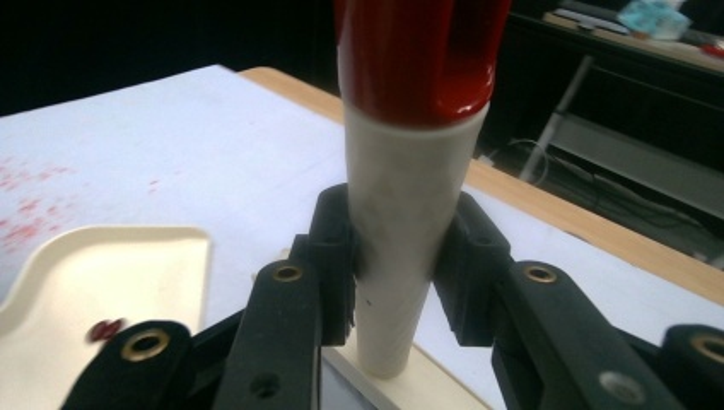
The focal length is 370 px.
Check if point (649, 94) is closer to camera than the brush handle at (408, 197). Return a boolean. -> False
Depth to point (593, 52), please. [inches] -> 36.0
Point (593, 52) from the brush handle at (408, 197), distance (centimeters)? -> 108.4
